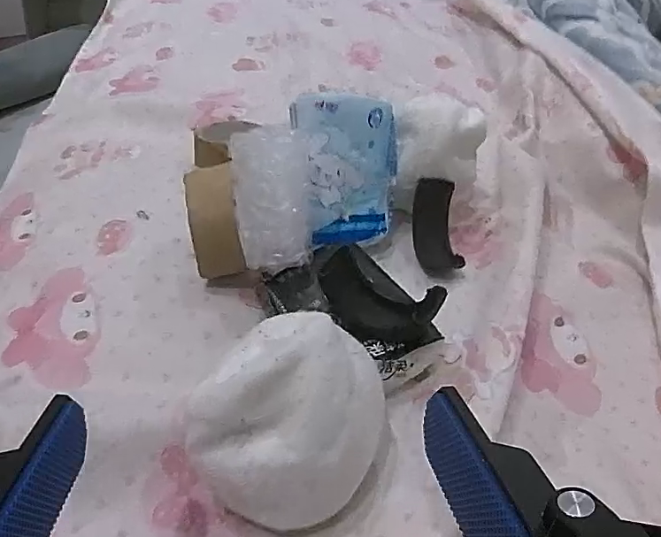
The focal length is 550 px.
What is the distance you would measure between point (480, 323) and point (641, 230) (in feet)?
0.495

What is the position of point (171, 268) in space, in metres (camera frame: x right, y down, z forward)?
(-0.076, 0.000, 0.254)

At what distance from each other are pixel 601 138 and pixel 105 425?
0.354 metres

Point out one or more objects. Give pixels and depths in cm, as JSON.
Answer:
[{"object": "pink bed sheet", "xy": [96, 362], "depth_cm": 20.6}, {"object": "crumpled white tissue", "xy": [441, 136], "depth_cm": 27.9}, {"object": "white wad", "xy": [286, 433], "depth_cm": 15.3}, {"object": "blue tissue pack", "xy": [348, 167], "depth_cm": 26.4}]

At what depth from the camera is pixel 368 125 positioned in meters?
0.270

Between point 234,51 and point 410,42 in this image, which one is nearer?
point 234,51

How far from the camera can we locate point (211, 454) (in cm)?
15.4

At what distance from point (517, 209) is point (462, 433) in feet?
0.728

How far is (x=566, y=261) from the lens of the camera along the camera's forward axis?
11.80 inches

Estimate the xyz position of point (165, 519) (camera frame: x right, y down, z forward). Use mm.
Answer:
(-52, 84, 161)

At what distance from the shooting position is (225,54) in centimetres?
46.9

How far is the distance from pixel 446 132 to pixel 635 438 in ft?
0.594

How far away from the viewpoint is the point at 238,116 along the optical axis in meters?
0.371

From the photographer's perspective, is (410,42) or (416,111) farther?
(410,42)

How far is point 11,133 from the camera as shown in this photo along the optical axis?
3.747 feet

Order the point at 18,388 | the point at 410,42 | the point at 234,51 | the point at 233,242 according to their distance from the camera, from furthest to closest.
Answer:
the point at 410,42 > the point at 234,51 > the point at 233,242 > the point at 18,388

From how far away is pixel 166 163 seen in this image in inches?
12.78

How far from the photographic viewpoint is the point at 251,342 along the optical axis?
0.549 ft
